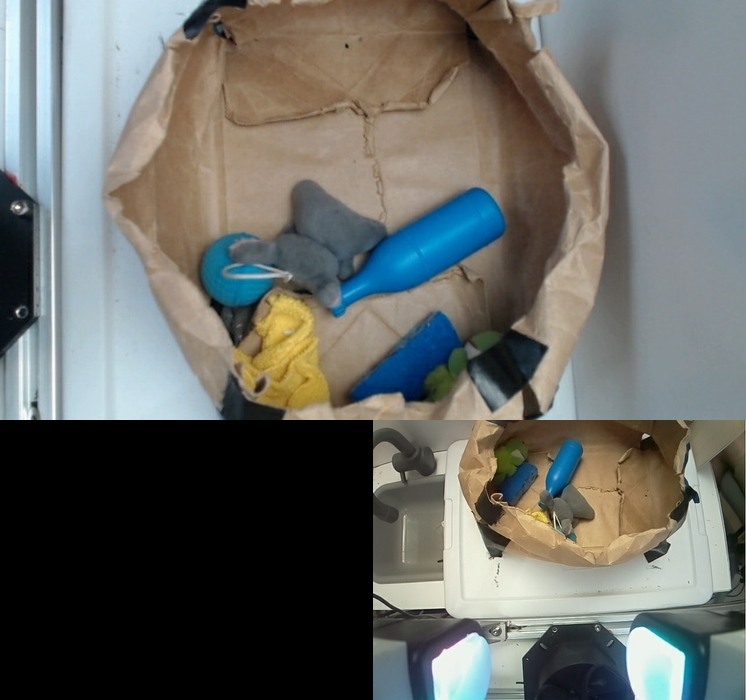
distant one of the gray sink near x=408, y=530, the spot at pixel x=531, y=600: the gray sink near x=408, y=530
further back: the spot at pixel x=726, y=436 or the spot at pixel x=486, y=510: the spot at pixel x=726, y=436
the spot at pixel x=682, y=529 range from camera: 11.2 in
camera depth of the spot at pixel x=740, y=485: 16.8 in
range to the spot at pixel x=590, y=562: 6.2 in
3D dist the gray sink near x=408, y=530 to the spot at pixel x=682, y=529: 18.6 in
